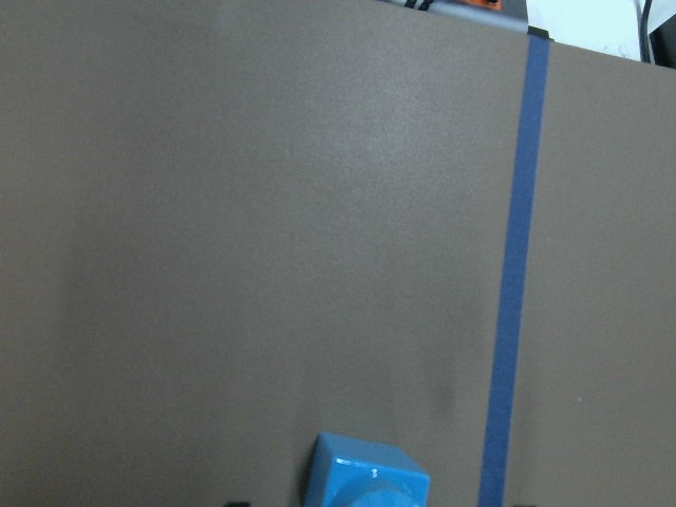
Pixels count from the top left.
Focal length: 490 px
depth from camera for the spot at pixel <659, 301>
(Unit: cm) ~21.2 cm.
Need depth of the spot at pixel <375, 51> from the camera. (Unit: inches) ~8.3 in.
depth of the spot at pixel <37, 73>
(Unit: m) ~0.190 m.
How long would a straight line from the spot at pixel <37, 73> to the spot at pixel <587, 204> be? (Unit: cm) ~23.4 cm.
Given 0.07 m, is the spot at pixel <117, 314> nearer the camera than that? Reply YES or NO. NO.
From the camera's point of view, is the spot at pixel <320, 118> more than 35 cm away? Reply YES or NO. NO.
